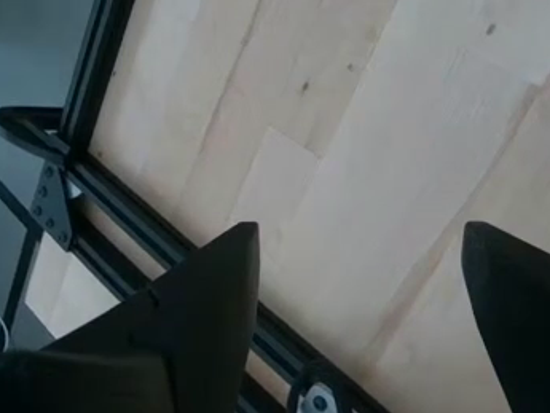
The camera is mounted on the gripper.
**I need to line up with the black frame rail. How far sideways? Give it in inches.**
left: 9.7 inches

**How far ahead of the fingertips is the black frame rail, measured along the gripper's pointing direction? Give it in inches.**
13.1 inches

